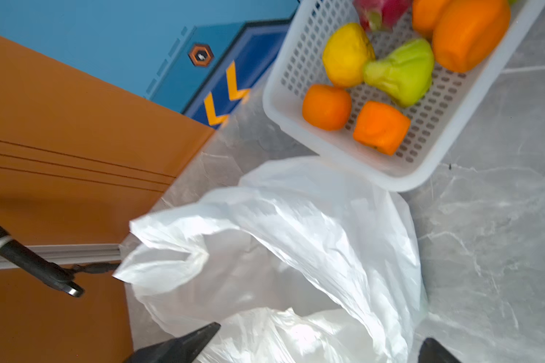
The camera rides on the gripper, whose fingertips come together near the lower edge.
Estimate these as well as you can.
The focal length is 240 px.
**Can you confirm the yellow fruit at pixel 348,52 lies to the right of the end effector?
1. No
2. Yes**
2.

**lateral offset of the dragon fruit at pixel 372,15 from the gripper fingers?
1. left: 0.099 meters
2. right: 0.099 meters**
2.

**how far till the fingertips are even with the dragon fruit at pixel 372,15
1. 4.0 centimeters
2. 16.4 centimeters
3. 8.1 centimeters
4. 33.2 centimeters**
4.

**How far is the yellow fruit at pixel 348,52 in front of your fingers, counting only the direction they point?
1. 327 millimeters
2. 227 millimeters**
1.

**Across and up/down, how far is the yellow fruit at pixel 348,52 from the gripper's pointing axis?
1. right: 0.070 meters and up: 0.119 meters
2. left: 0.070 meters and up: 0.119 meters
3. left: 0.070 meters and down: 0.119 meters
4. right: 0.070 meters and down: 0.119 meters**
1.

